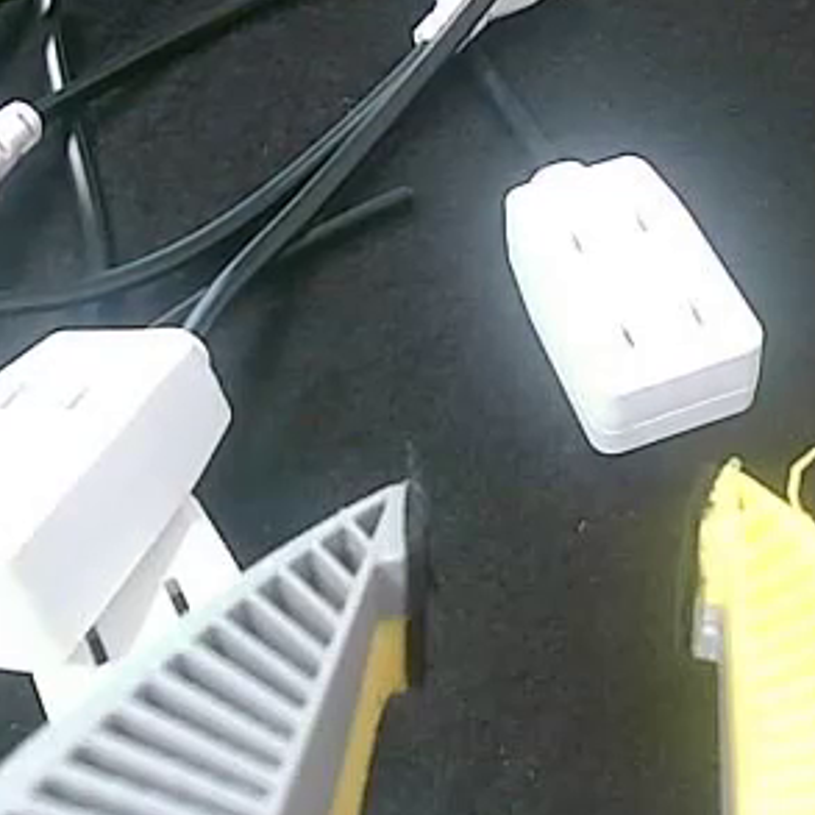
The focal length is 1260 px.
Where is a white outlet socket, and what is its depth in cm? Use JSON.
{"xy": [635, 301], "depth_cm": 20.5}
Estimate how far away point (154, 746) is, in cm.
8.5
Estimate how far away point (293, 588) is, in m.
0.10
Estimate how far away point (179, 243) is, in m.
0.23
